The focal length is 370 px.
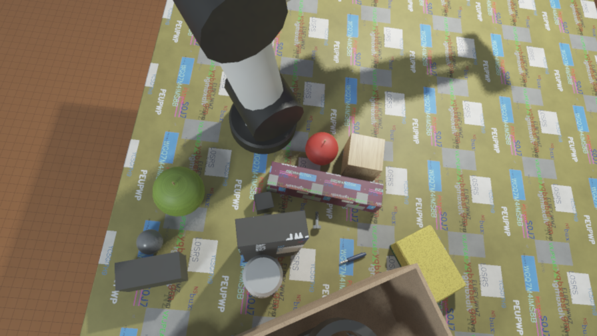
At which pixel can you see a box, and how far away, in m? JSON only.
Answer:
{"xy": [271, 235], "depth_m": 0.460}

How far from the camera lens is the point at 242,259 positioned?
1.857ft

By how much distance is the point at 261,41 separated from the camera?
15.30 inches

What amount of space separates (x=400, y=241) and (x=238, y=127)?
342 millimetres

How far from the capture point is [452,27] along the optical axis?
0.838m

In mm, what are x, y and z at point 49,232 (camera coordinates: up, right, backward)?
(-241, -934, -1381)

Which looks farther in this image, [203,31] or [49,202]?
[49,202]

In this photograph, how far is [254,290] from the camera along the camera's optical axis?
18.60 inches

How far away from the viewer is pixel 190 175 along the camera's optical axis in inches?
23.09

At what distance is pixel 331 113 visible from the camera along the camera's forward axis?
0.727 meters

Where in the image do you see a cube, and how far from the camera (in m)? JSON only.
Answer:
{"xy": [264, 203], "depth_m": 0.621}

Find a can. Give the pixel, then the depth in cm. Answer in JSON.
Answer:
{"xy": [262, 276], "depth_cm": 47.9}

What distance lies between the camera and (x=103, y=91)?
1.604 m

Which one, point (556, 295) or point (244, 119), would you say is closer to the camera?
point (244, 119)

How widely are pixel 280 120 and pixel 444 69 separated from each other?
1.380 ft

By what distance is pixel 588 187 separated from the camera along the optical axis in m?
0.729

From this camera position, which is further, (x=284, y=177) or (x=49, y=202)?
(x=49, y=202)

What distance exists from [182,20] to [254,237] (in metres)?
0.537

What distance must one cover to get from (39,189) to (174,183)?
118.9 centimetres

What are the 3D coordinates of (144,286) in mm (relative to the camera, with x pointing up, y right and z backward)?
(-175, -228, -544)
